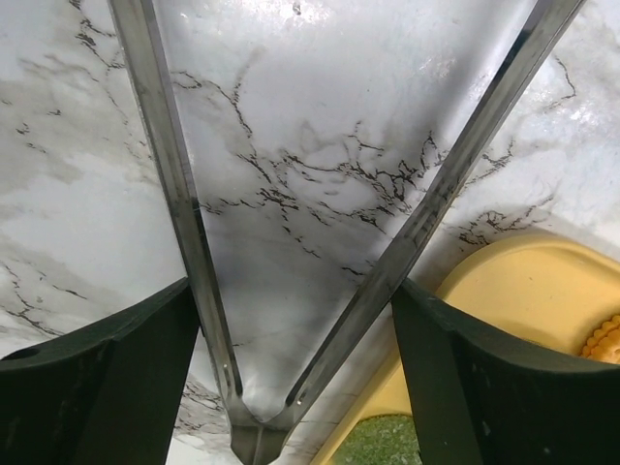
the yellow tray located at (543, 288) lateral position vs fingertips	right by 98 millimeters
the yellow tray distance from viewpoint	149 millimeters
